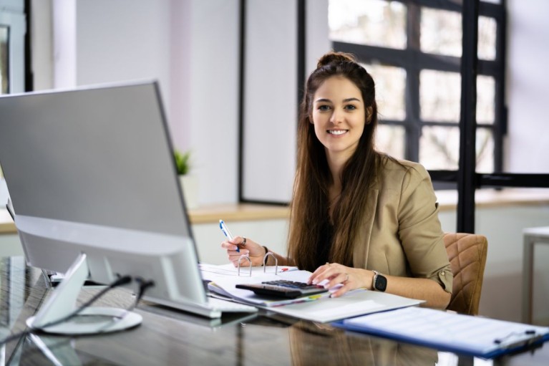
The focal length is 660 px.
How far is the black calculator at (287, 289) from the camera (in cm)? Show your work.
Edges: (236, 288), (326, 288)
Real size ~ 18.1 cm
Size in the image = 326 - 236 = 90 px
Distance from the camera = focal length * real size / size in the image = 660 * 18.1 / 90 = 132.7 cm
